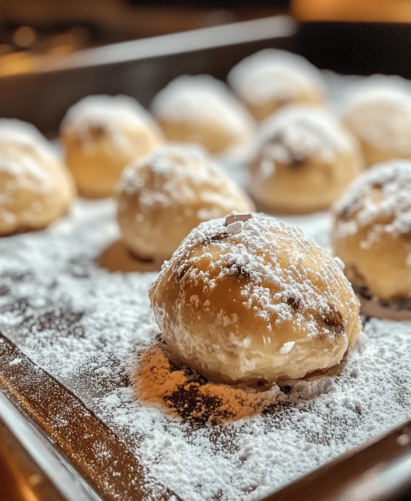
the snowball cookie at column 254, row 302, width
roughly 0.040 metres
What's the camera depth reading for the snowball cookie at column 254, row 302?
roughly 0.167 metres
